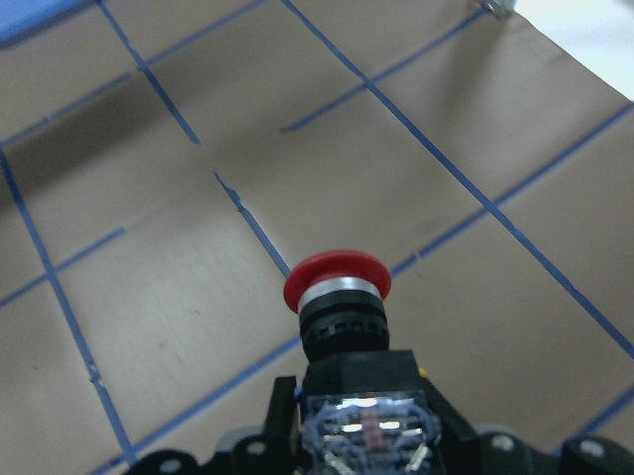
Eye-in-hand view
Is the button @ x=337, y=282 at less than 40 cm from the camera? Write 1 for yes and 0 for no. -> 1
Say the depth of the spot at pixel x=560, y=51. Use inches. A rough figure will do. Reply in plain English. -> Relative to the camera, the spot at pixel x=560, y=51 sits at a depth of 24 in.
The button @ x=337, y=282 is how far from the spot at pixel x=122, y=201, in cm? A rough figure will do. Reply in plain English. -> The spot at pixel x=122, y=201 and the button @ x=337, y=282 are 49 cm apart.
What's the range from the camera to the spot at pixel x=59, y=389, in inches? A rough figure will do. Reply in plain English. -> The camera sees the spot at pixel x=59, y=389 at a depth of 20 in.
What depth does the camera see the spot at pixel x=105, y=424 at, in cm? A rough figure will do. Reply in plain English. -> Measured from the camera, the spot at pixel x=105, y=424 is 49 cm away.
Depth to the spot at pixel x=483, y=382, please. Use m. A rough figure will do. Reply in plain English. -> From the lens, the spot at pixel x=483, y=382 is about 0.47 m away.
